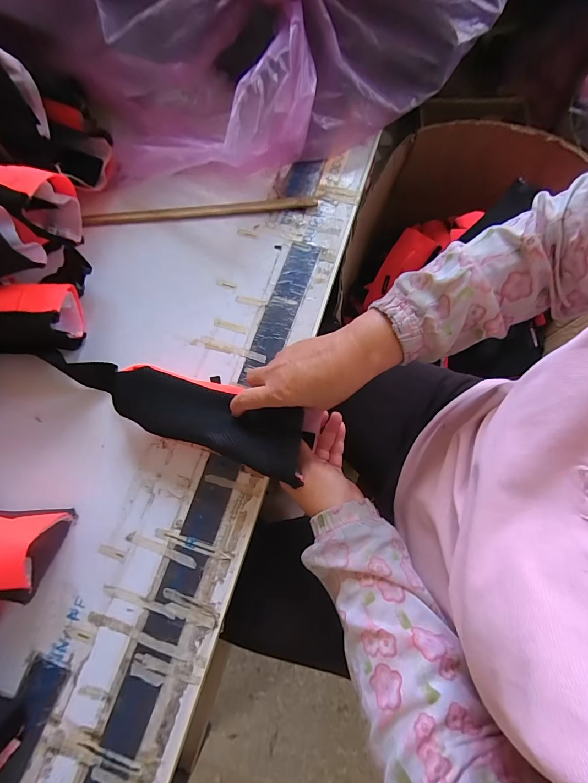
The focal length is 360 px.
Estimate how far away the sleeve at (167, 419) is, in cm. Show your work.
Endpoints: (40, 356), (310, 446)
Real span ≈ 31.7 cm
Span in the image = √((310 − 40)² + (446 − 356)²) = 285 px
Depth = focal length × real span ÷ span in the image = 360 × 31.7 ÷ 285 = 40.0 cm
